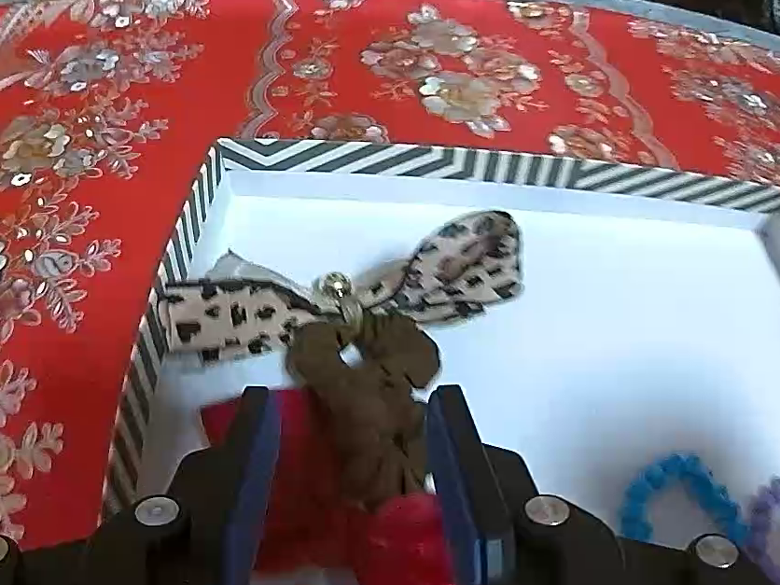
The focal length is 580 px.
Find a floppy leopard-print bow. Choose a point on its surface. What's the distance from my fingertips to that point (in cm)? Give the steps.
Where the fingertips would meet: pixel (354, 404), depth ≈ 13.1 cm
Floppy leopard-print bow: pixel (460, 271), depth ≈ 21.8 cm
Forward = object depth − fingertip depth = 21.8 − 13.1 = 8.7 cm
Right of the fingertips ≈ 4.0 cm
Down from the fingertips ≈ -2.9 cm
Total distance = √(forward² + right² + down²) = √(8.7² + 4.0² + (-2.9)²) = 10.0 cm
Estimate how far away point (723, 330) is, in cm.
24.4
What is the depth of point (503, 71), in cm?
39.8
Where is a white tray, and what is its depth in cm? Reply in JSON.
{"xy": [683, 313], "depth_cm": 25.1}
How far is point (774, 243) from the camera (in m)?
0.279
